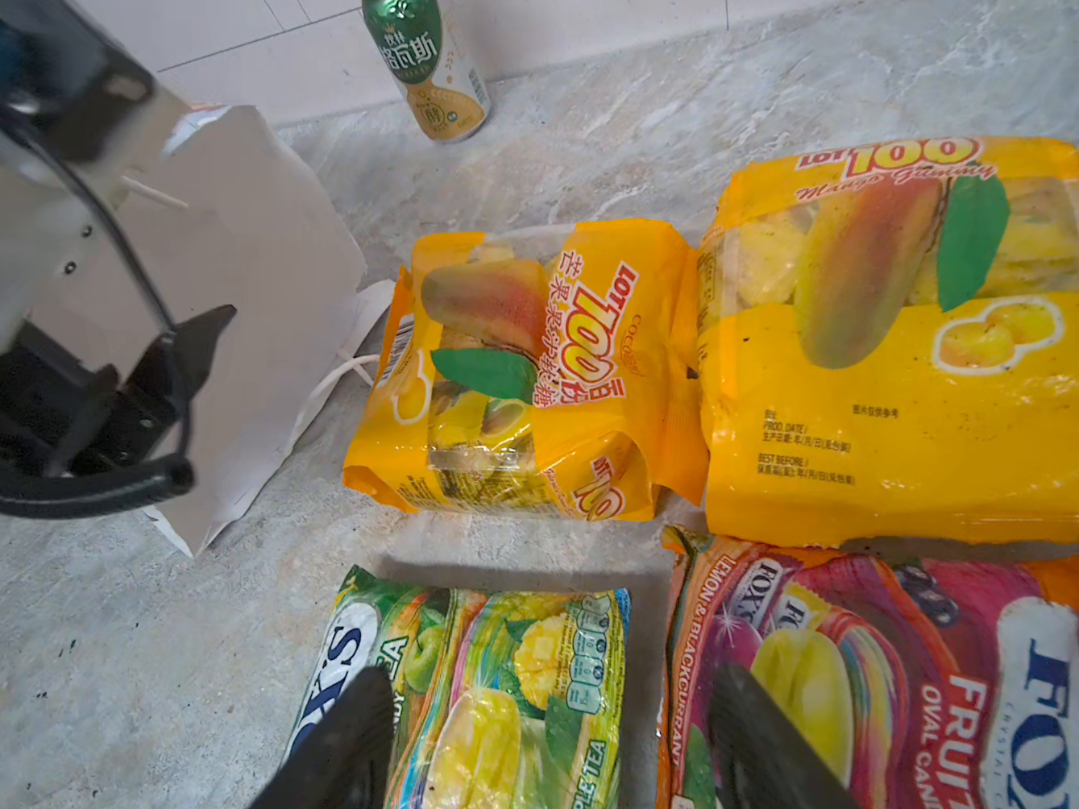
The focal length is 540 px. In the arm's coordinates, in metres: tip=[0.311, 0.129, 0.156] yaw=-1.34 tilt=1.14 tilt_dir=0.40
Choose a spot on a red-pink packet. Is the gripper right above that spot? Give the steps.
Red-pink packet: pixel (891, 662)
Where the gripper would land: (658, 753)
Gap right in the picture ≈ 0.075 m
Gap up in the picture ≈ 0.017 m
Picture right, in the arm's axes = (cos(yaw), sin(yaw)) = (cos(-1.34), sin(-1.34)) = (0.229, -0.973)
Picture up, in the arm's axes = (-sin(yaw), cos(yaw)) = (0.973, 0.229)
Move = gap right × picture right + gap up × picture up = 0.075 × (0.229, -0.973) + 0.017 × (0.973, 0.229) = (0.034, -0.069) m
Goal = tip + move = (0.311, 0.129) + (0.034, -0.069) = (0.345, 0.060) m
Distance to move = √(0.034² + (-0.069)²) = 0.077 m
Lined up (within 0.02 m)? 0.077 ≥ 0.02, so no
